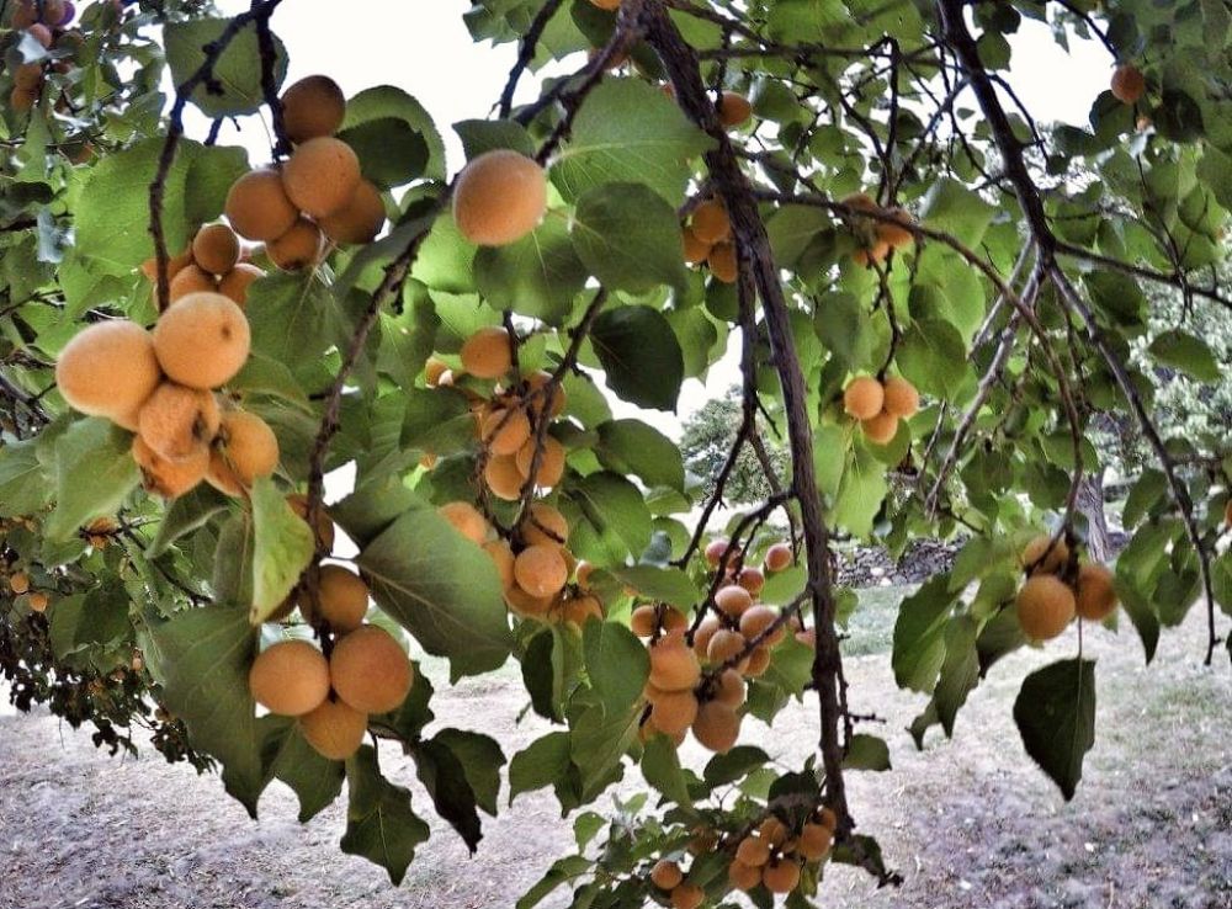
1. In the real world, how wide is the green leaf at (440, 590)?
About 0.046 m.
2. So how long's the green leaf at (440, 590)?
About 0.073 m.
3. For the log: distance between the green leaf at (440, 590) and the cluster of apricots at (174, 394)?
About 0.141 m.
